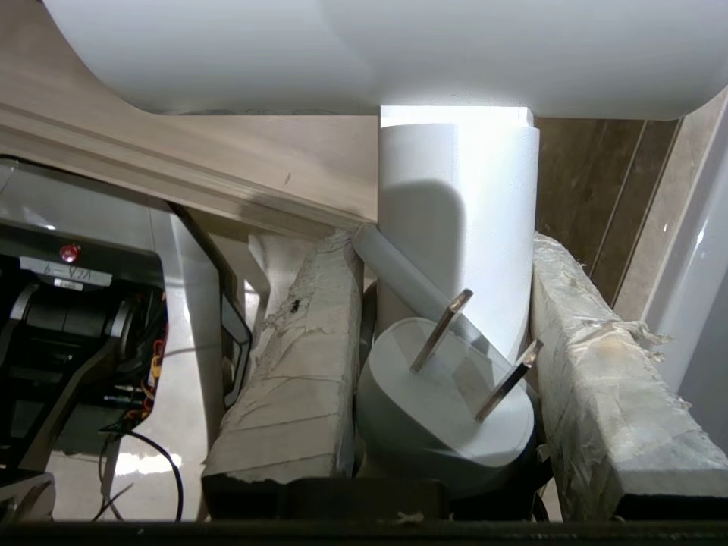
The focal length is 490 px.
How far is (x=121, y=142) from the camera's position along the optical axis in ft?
2.311

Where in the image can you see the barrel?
[407,53]

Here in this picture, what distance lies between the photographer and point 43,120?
688mm

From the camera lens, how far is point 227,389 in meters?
0.867

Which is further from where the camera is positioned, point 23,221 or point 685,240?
point 23,221

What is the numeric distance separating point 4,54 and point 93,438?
0.627 metres

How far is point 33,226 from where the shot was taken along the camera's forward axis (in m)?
0.733

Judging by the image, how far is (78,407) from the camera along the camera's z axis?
886 millimetres

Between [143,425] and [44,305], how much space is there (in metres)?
0.241

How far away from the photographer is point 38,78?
677 millimetres

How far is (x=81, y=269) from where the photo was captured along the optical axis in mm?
754

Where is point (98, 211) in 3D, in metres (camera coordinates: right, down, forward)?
(-0.382, -0.090, 0.737)

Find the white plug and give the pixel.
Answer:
(437, 409)

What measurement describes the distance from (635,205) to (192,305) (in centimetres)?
64.6

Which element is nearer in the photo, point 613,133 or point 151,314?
point 613,133

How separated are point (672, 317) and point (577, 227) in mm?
180

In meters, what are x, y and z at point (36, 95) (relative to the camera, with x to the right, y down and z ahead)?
(-0.434, -0.237, 0.682)

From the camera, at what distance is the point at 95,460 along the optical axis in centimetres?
92.6

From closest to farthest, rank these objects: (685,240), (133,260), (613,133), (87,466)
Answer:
(685,240) → (613,133) → (133,260) → (87,466)
